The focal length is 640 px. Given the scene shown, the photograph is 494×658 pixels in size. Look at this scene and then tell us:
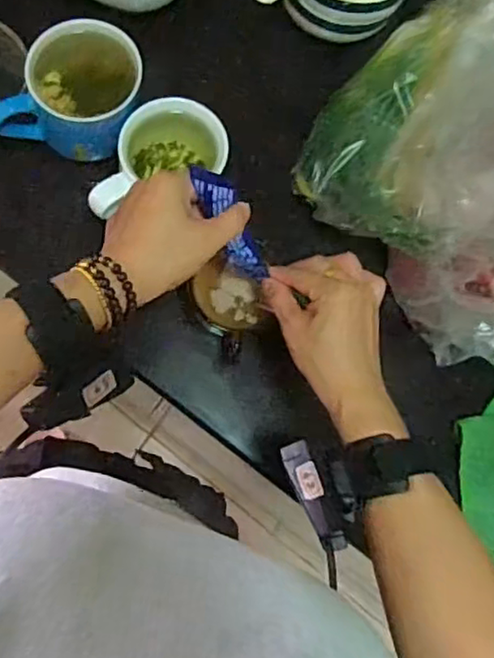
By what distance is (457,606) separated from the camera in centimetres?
39.4

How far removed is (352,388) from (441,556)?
106 mm

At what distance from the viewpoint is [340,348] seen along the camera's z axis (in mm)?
450

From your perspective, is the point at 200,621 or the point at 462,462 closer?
the point at 200,621

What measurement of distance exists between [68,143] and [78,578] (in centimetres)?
45.1

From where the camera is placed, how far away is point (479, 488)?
60.6 cm

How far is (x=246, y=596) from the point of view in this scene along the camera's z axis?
26.0 cm

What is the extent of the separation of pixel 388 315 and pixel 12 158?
38.9cm

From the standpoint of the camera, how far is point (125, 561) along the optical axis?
244 mm

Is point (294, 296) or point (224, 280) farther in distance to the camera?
point (224, 280)

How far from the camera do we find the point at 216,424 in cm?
58.6

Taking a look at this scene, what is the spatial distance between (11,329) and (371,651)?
0.22 m

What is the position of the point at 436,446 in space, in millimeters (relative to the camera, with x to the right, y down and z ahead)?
(160, 98, 614)

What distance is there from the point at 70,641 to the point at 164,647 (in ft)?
0.11

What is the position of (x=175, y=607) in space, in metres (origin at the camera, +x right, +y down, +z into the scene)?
(-0.028, 0.098, 0.242)

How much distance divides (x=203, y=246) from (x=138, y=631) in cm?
23.8

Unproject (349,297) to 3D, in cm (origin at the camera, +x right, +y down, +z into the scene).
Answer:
(6.7, -2.5, 45.7)

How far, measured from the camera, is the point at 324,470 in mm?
464

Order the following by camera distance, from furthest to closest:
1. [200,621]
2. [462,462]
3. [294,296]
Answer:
[462,462] > [294,296] > [200,621]

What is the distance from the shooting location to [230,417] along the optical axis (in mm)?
590

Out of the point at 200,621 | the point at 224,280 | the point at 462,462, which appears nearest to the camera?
the point at 200,621

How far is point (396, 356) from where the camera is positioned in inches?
24.63
